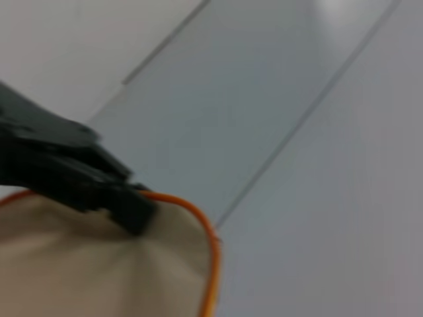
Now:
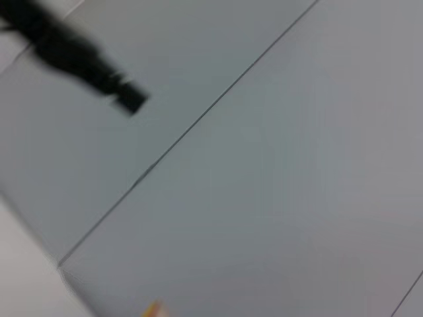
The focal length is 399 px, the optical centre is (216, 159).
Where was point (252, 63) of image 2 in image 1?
[290, 136]
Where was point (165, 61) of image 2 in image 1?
[196, 144]
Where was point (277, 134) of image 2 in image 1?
[329, 213]
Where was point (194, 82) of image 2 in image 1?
[228, 162]
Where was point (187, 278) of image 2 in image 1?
out of view
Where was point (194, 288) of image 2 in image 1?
out of view
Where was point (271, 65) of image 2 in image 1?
[311, 136]
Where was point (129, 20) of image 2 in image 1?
[158, 108]
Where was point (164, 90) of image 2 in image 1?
[197, 175]
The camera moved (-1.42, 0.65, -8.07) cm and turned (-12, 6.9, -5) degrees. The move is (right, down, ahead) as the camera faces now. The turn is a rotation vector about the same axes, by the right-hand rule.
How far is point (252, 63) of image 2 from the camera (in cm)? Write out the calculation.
In image 1: (290, 136)
Lens distortion: small
Corrected for the turn = (290, 136) rotated by (12, -6.9, 5) degrees = (248, 56)
Disparity in y = 56 - 63 = -7 px, too small to triangulate
Depth ≈ 70.4 cm
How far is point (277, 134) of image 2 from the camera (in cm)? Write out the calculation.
In image 1: (329, 213)
Lens distortion: small
Corrected for the turn = (329, 213) rotated by (12, -6.9, 5) degrees = (276, 136)
Disparity in y = 136 - 134 = 2 px, too small to triangulate
Depth ≈ 63.8 cm
